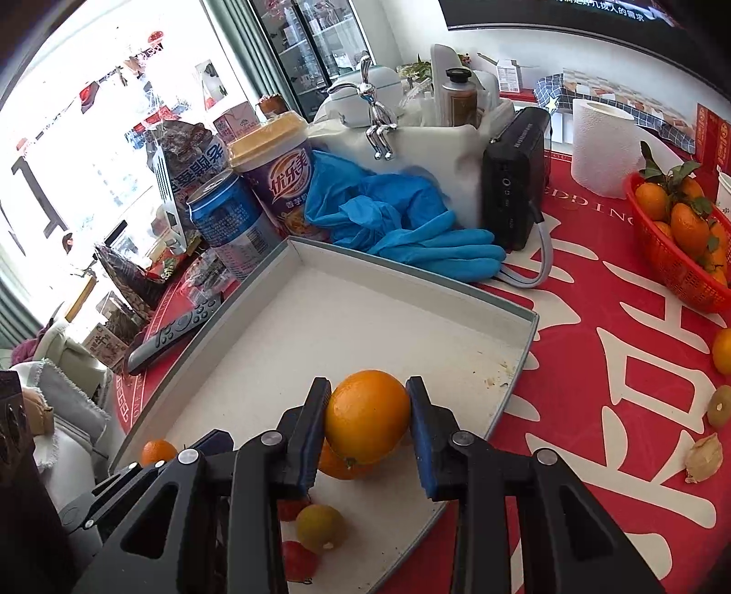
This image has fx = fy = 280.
Along the camera's viewing axis, the spot at pixel (214,421) is 181 millimetres out.
The spot at pixel (141,283) sits 339 millimetres from the camera.
The photo places the spot at pixel (496,299) at a depth of 139 millimetres.
Seen from the camera, the spot at pixel (332,112) lies at a depth of 253 millimetres.
Going straight from the spot at pixel (496,299) to the spot at pixel (552,288) covers 74 millimetres.
The estimated distance from the spot at pixel (332,112) to the spot at pixel (141,283) is 375 millimetres.
